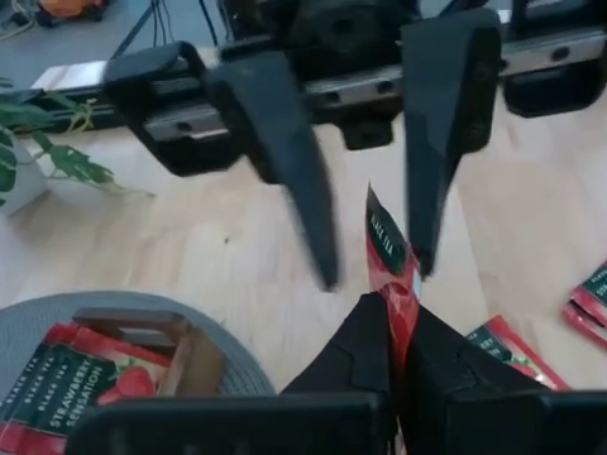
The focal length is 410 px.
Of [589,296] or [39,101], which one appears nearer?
[589,296]

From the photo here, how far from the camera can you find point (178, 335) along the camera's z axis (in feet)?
0.80

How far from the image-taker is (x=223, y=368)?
0.27 meters

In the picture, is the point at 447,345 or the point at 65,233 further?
the point at 65,233

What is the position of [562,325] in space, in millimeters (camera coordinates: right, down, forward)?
(166, 63, 246)

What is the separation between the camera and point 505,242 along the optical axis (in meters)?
0.30

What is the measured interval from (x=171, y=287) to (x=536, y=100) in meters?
0.28

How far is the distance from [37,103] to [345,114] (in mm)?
486

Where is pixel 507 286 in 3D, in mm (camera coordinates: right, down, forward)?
(143, 41, 272)

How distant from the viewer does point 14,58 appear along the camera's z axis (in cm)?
276.3

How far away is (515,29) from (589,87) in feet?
0.13

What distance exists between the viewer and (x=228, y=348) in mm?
286

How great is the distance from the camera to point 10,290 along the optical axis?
14.52 inches

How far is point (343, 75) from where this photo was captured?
14.8cm

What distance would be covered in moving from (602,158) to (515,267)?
0.482 ft

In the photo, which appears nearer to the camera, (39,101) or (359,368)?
(359,368)

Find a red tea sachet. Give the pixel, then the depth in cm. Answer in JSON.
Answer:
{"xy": [386, 258], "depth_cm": 9.3}

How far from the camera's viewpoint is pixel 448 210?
32.7 cm
